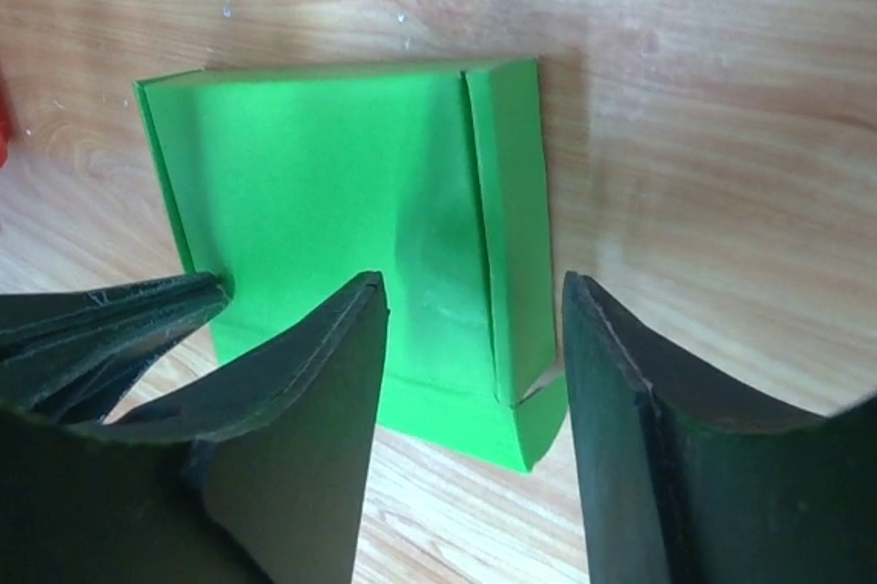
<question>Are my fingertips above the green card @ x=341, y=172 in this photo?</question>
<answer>no</answer>
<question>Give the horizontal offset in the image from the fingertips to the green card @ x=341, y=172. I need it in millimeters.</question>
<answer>left: 27</answer>
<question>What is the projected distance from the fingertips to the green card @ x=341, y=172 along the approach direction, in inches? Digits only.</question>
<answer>1.2</answer>
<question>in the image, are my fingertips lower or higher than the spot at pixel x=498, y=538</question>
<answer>higher</answer>
